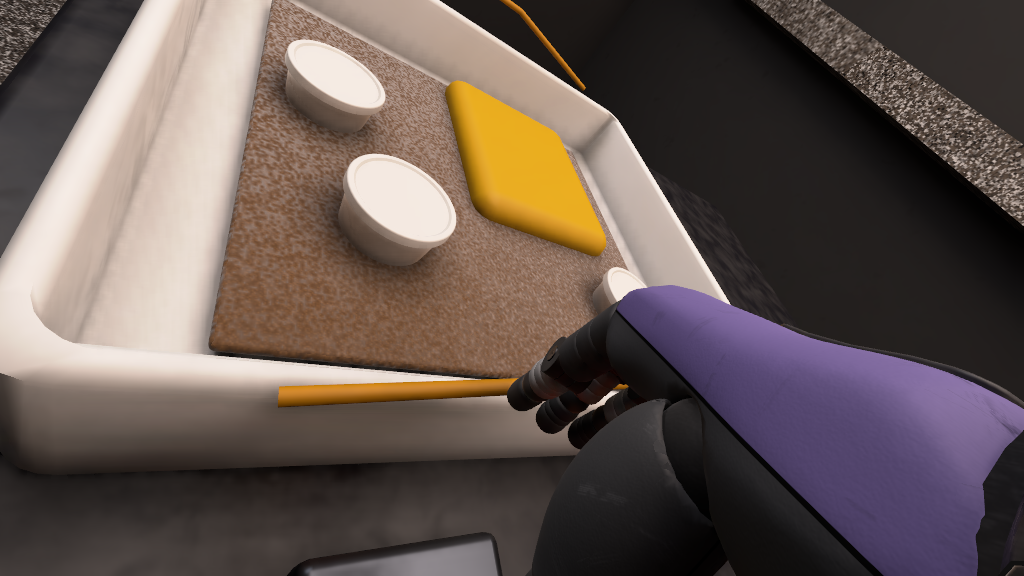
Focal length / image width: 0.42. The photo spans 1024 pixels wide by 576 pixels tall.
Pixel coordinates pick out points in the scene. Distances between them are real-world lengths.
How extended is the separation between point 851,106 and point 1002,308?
2.160ft

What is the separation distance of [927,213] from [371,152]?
135.4cm

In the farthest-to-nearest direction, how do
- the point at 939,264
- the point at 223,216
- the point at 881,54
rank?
1. the point at 881,54
2. the point at 939,264
3. the point at 223,216

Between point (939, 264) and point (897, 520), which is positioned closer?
point (897, 520)

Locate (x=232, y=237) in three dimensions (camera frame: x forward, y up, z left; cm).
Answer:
(29.3, 3.3, 18.4)

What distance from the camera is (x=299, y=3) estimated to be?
21.77 inches

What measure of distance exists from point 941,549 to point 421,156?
493mm

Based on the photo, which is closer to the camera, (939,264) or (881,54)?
(939,264)

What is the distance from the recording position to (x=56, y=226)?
167 millimetres

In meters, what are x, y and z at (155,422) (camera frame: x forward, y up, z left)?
(0.178, -0.054, 0.143)

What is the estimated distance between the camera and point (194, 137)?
0.343 m

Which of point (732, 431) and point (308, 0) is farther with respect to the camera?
point (308, 0)

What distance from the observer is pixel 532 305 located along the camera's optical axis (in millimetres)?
445

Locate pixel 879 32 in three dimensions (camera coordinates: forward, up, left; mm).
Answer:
(1270, 730, -1050)

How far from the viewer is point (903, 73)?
1112 mm

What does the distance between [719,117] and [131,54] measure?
5.775 ft

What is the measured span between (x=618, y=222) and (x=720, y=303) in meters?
0.658

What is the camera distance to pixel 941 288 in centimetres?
106.1

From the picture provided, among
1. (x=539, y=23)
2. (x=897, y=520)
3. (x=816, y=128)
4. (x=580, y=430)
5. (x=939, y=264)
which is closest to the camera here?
(x=897, y=520)

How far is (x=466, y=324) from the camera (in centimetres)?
37.4

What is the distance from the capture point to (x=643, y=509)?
0.240 feet

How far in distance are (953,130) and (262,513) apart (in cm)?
146.3

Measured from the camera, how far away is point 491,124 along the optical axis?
1.893ft
